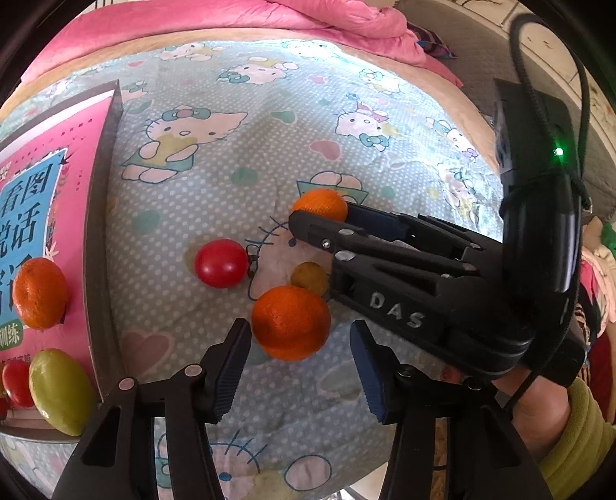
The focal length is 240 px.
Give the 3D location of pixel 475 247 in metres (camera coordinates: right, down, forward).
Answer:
(0.100, -0.009, 0.111)

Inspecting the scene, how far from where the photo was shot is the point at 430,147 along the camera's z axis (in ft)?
0.96

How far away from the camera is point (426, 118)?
1.125 feet

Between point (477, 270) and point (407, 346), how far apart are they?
0.08m

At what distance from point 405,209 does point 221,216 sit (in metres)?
0.16

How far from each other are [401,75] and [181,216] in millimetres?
687

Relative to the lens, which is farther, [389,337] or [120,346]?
[389,337]

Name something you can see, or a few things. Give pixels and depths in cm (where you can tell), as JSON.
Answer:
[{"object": "green fruit", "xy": [60, 390]}, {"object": "red tomato", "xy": [15, 383]}, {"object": "small yellow-brown fruit", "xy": [309, 278], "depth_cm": 14.5}, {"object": "dark-rimmed tray", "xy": [101, 215], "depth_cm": 11.5}]

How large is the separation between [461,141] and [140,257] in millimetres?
523

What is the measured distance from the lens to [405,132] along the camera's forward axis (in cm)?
28.0

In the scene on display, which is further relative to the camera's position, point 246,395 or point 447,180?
point 447,180

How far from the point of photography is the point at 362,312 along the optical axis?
85mm

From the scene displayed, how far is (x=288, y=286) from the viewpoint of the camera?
12.8 centimetres

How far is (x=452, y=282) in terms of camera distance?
7.5cm

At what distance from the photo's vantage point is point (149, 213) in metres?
0.13

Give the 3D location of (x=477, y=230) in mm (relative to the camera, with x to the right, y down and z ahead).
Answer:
(218, -41, 238)

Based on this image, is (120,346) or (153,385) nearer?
(153,385)

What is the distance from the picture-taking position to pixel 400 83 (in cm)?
36.7
